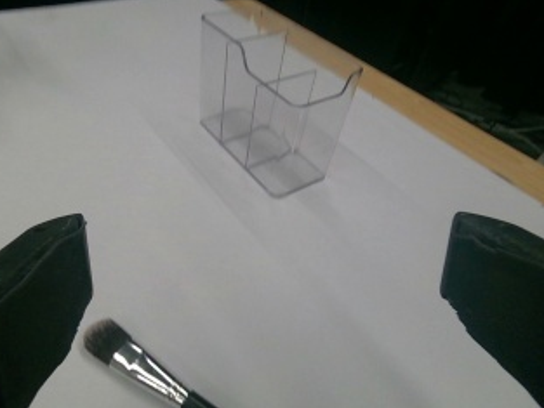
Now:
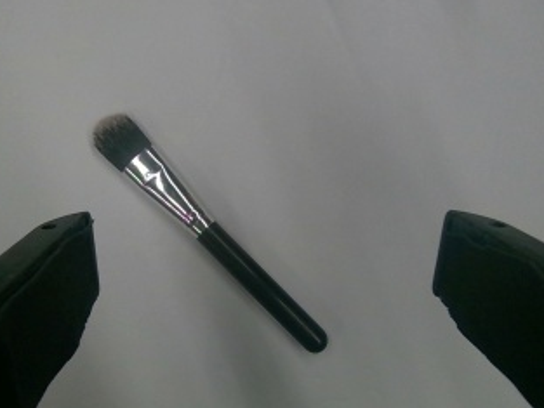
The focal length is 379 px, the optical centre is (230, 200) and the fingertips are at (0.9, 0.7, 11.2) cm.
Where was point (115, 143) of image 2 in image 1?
[102, 340]
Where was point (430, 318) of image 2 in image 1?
out of view
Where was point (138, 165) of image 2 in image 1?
[122, 354]
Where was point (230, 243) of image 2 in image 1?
[211, 405]
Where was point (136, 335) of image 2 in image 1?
out of view
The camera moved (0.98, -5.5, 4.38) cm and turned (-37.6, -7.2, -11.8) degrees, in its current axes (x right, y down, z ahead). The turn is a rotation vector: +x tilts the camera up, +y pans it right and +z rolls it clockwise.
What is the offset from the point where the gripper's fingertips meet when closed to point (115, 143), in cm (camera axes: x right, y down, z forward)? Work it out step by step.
In image 1: (102, 340)
Lens distortion: small
With the camera's turn undone = (102, 340) rotated by (37.6, 7.2, 11.8) degrees = (155, 59)
Shift in y = 59 - 143 = -84 px
Pixels from centre = 59 - 200 = -141 px
Depth = (focal length · move down - pixels from centre · move ahead) / shift = (379 · (-5.5) - (-141) · 4.38) / (-84) = (-2084.5 - (-617.58)) / (-84) = -1466.92 / (-84) = 17.5 cm
Right of the camera = (x - centre x) · depth / focal length = (115 - 230) · 17.5 / 379 = -5.3 cm
Down from the camera = (y - centre y) · depth / focal length = (143 - 200) · 17.5 / 379 = -2.6 cm
From the fingertips = (right, down, depth) - fingertips = (-5.3, -2.6, 17.5) - (0.9, 0.7, 11.2) = (-6.2, -3.3, 6.3) cm
Would the fingertips close on that exact spot? no
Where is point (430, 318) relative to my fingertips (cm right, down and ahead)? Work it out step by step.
In image 1: out of view, so can't triangulate
Depth ≈ 18.2 cm
Right of the camera = (x - centre x) · depth / focal length = (430 - 230) · 18.2 / 379 = 9.6 cm
Down from the camera = (y - centre y) · depth / focal length = (318 - 200) · 18.2 / 379 = 5.7 cm
From the fingertips = (right, down, depth) - fingertips = (9.6, 5.7, 18.2) - (0.9, 0.7, 11.2) = (8.7, 5.0, 7.0) cm
Would the fingertips close on that exact spot? no
